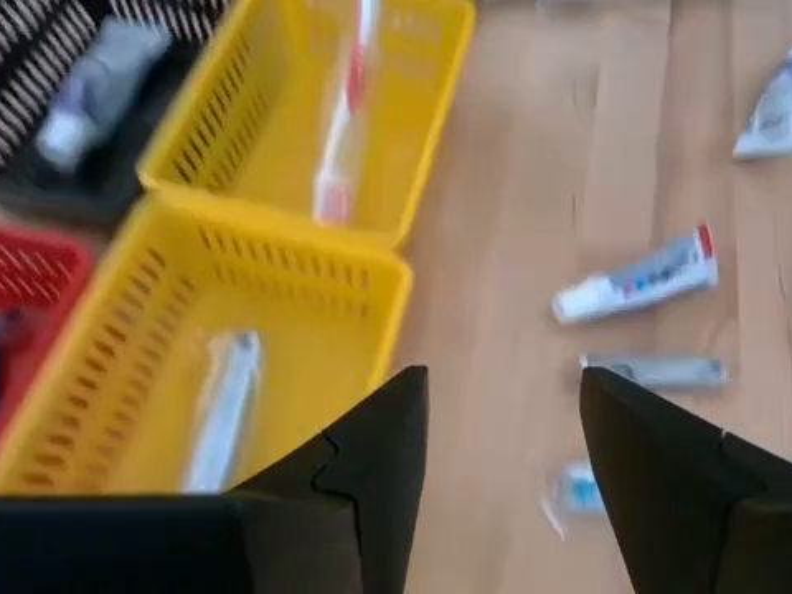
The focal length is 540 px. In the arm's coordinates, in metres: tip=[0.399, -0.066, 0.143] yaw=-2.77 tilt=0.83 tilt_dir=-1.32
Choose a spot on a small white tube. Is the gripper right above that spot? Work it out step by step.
Small white tube: at (677, 271)
Going straight down, the gripper lands at: (441, 493)
Offset right in the picture ~ 0.117 m
Offset up in the picture ~ 0.107 m
Picture right, in the arm's axes = (cos(yaw), sin(yaw)) = (cos(-2.77), sin(-2.77)) = (-0.932, -0.363)
Picture up, in the arm's axes = (-sin(yaw), cos(yaw)) = (0.363, -0.932)
Move = offset right * picture right + offset up * picture up = 0.117 * (-0.932, -0.363) + 0.107 * (0.363, -0.932) = (-0.070, -0.142) m
New position = tip + move = (0.399, -0.066) + (-0.070, -0.142) = (0.329, -0.208) m
Distance to move = sqrt((-0.070)**2 + (-0.142)**2) = 0.158 m
Lined up (within 0.02 m)? 0.158 >= 0.02, so no
